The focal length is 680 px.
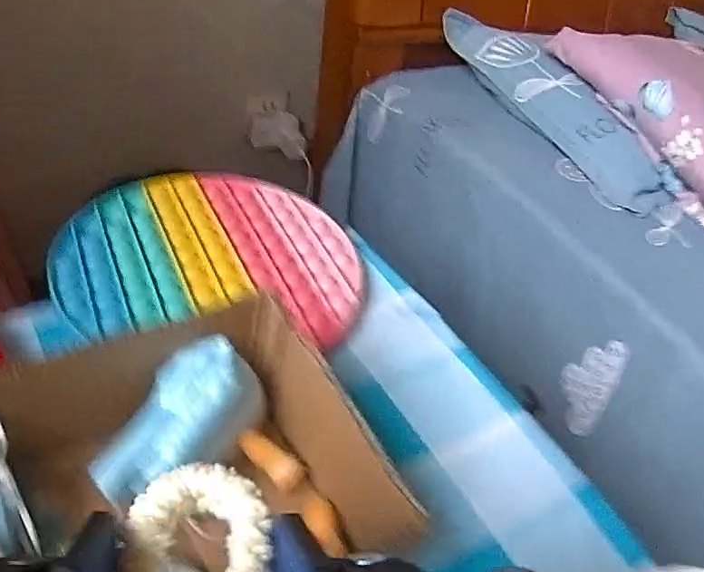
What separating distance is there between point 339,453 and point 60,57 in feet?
2.888

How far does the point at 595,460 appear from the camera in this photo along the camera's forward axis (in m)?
0.752

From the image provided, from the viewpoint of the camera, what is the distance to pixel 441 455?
0.344 metres

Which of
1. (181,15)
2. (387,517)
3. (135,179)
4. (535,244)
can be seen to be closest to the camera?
(387,517)

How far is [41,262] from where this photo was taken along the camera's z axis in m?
1.105

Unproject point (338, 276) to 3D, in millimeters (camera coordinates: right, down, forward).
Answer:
(-8, -6, 424)

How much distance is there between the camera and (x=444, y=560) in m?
0.295

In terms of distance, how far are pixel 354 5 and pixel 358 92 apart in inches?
5.52

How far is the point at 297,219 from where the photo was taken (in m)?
0.461

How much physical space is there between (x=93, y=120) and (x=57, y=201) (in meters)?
0.158

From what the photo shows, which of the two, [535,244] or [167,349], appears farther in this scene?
[535,244]

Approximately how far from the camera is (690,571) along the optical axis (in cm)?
22.9

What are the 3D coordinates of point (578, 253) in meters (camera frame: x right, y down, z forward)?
(0.260, -0.042, 0.742)

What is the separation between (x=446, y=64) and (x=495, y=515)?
2.992ft

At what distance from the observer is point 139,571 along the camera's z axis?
0.135m

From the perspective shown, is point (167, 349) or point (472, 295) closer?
point (167, 349)

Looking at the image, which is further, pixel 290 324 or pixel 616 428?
pixel 616 428

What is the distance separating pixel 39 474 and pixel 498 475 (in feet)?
0.758

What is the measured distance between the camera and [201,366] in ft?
0.908

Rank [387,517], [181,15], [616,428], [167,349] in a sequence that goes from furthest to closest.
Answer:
1. [181,15]
2. [616,428]
3. [167,349]
4. [387,517]

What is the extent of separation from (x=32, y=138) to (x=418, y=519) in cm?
95.4

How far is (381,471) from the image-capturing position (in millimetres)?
254

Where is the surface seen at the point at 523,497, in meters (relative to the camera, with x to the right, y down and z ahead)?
(0.092, 0.105, 0.331)
